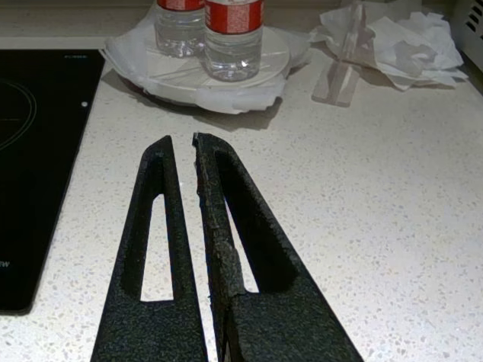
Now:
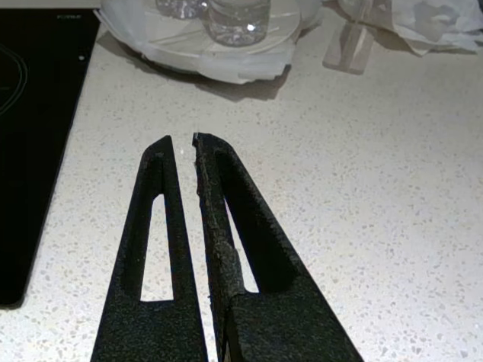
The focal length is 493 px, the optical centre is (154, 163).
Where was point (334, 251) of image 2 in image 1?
[323, 263]
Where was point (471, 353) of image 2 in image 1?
[453, 354]
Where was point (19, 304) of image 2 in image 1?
[27, 310]
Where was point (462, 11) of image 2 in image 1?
[439, 50]
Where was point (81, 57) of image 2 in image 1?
[87, 92]
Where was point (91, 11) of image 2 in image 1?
[96, 51]
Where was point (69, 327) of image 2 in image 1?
[74, 331]
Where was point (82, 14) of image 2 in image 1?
[88, 54]
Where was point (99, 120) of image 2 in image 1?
[103, 148]
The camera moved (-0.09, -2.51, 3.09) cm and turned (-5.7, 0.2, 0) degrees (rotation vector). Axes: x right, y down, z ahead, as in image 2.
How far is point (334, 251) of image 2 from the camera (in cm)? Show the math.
Match in image 1: (323, 263)
Lens distortion: small
Without the rotation = (323, 263) rotated by (5.7, -0.2, 0) degrees = (319, 213)
Parallax in y = 213 - 251 = -38 px
Pixels from centre = 213 - 163 = 50 px
Depth = (focal length * move down - pixels from centre * move ahead) / parallax = (493 * (-2.51) - 50 * 3.09) / (-38) = (-1237.43 - 154.5) / (-38) = -1391.93 / (-38) = 36.6 cm
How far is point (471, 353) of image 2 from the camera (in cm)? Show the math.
Match in image 1: (453, 354)
Lens distortion: small
Without the rotation = (453, 354) rotated by (5.7, -0.2, 0) degrees = (441, 299)
Parallax in y = 299 - 353 = -54 px
Pixels from centre = 299 - 163 = 136 px
Depth = (focal length * move down - pixels from centre * move ahead) / parallax = (493 * (-2.51) - 136 * 3.09) / (-54) = (-1237.43 - 420.24) / (-54) = -1657.67 / (-54) = 30.7 cm
